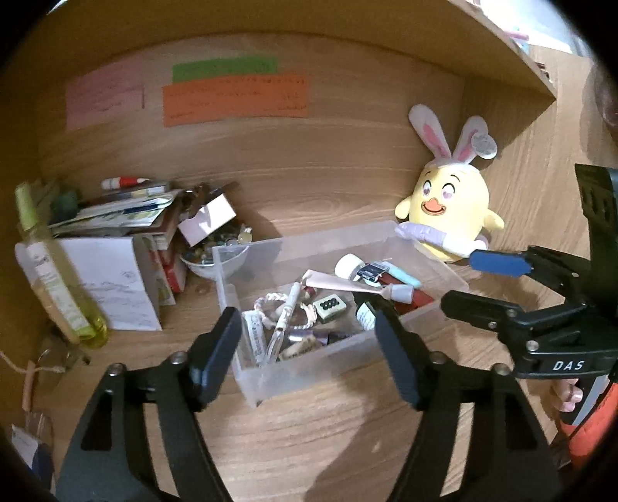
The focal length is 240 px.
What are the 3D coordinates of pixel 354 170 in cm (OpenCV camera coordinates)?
(7.6, -13.3, 37.7)

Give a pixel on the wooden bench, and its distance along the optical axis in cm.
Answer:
[309,425], 17.3 cm

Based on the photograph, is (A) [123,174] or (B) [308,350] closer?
(B) [308,350]

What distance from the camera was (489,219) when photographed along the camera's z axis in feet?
0.94

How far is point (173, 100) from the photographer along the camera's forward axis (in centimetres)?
23.0

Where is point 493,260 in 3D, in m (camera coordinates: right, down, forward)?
(0.155, 0.008, 0.156)

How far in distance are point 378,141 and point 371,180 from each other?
72 mm

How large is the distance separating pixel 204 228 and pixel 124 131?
7.61 inches

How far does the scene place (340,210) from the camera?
0.41m

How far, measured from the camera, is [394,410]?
18.2cm

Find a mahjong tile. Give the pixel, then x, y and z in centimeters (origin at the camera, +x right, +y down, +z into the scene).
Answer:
(328, 307), at (2.3, 6.6, 26.9)

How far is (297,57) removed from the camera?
24.7 centimetres

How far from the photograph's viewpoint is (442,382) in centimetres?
5.9

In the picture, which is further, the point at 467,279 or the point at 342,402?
the point at 467,279

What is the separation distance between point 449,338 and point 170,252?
369mm

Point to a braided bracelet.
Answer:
[269,297]

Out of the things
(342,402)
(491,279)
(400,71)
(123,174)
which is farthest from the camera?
(491,279)

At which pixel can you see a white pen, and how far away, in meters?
(286, 313), 0.243 meters

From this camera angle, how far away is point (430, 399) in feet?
0.18

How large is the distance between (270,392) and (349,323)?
0.424 ft

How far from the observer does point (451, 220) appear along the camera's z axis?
0.32 metres
